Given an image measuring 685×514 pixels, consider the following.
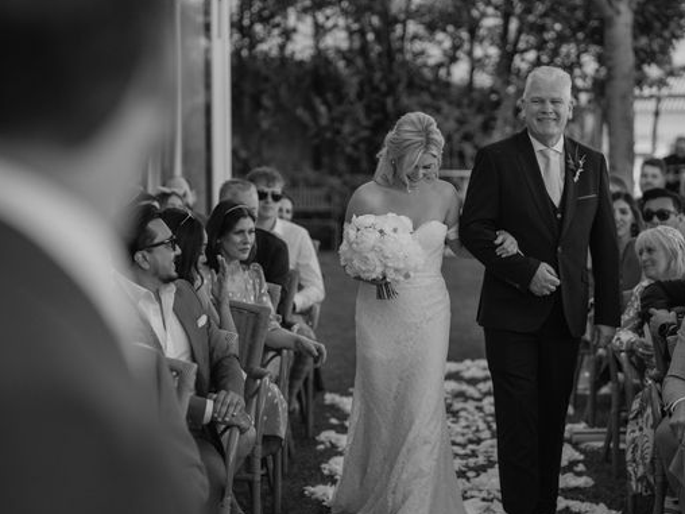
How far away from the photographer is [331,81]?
29.4 m

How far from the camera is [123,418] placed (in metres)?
0.93

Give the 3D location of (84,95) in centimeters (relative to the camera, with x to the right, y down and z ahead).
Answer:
(-19, -12, 100)

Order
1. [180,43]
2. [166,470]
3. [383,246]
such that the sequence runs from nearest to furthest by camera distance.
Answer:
[166,470]
[383,246]
[180,43]

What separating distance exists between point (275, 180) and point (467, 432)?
224 centimetres

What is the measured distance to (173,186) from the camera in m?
11.0

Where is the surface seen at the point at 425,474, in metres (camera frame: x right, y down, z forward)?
(0.40, 1.06, 6.73)

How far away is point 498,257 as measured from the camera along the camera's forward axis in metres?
6.36

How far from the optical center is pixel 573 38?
2904cm

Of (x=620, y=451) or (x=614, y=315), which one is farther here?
(x=620, y=451)

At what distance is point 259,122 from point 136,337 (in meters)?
25.6

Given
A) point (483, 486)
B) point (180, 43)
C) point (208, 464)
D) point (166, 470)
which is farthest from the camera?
point (180, 43)

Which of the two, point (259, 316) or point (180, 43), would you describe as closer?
point (259, 316)

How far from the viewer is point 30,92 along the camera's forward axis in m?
0.99

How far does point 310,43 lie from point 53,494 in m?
29.3

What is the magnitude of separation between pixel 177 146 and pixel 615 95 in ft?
27.8

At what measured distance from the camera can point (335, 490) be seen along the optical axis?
729cm

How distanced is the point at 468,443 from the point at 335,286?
11.7m

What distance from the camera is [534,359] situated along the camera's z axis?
648 cm

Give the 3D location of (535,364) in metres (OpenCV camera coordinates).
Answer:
(0.91, 0.51, 6.50)

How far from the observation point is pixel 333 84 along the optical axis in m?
29.4

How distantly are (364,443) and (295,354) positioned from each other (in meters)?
1.95

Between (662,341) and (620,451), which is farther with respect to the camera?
(620,451)
